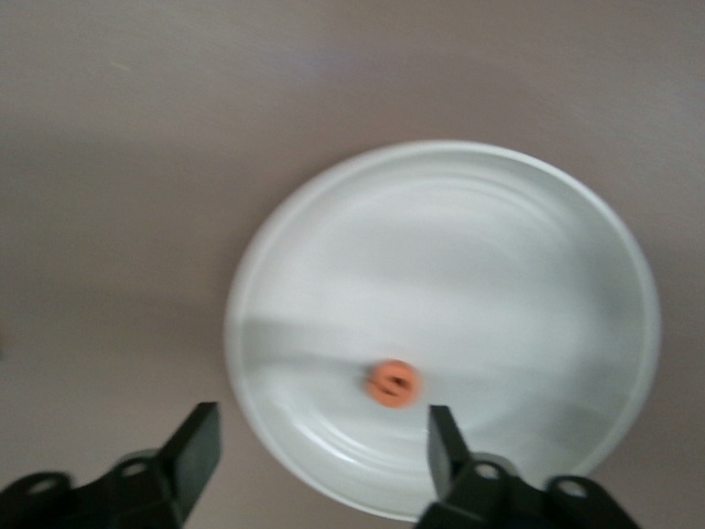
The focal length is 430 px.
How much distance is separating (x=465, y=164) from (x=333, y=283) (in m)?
0.084

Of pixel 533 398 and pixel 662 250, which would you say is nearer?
pixel 662 250

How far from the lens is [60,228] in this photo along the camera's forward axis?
21.9 centimetres

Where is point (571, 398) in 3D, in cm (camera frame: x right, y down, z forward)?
(11.1, 6.8, 21.8)

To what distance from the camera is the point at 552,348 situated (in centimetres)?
21.7

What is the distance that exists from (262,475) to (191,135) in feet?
0.645

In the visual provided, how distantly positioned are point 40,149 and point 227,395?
158mm

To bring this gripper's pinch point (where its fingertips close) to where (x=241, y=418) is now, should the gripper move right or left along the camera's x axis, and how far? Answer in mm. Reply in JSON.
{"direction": "left", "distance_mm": 55}

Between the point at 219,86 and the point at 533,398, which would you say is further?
the point at 533,398

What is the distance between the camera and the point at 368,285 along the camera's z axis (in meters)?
0.214

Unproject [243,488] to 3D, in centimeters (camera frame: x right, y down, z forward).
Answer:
(-6.8, 13.5, 25.8)

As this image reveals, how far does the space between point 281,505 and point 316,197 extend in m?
0.193

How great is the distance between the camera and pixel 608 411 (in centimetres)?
20.8

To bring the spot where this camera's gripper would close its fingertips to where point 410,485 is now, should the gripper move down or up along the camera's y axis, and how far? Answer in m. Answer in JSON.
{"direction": "down", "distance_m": 0.063}

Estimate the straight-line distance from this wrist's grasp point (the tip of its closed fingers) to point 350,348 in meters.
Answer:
0.063

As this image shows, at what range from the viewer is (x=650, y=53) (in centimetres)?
18.1

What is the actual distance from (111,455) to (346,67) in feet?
0.850

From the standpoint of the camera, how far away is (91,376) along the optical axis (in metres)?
0.243

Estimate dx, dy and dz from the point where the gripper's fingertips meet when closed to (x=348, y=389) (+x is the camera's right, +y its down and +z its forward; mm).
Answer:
(7, 7, 67)

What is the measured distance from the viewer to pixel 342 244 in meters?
0.208

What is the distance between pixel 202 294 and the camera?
0.738 ft

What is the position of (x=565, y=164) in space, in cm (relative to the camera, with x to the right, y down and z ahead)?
(9.7, -4.7, 19.6)

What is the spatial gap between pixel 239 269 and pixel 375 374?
3.51 inches

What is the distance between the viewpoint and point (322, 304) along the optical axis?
21.7 centimetres
